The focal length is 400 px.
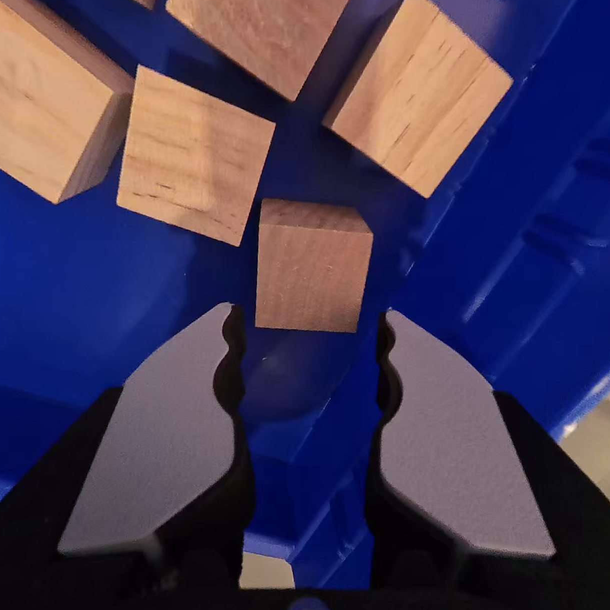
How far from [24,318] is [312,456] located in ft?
0.508

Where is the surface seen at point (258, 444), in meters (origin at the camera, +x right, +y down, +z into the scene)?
(-0.027, 0.083, 0.227)

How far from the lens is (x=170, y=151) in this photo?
4.86 inches

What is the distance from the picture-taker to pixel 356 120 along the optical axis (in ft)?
0.406

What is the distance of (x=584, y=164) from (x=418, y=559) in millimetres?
119

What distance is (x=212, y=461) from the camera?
71mm

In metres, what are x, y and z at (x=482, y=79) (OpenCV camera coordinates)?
(0.051, -0.063, 0.121)

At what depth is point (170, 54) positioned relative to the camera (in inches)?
5.81

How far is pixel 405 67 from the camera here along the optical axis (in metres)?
0.119

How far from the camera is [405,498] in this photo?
0.212 feet

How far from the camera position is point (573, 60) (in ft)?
0.453

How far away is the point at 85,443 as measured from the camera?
75 millimetres

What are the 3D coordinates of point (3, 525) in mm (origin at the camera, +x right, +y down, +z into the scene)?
(-47, 35, 60)

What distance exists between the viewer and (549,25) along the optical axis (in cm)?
15.0
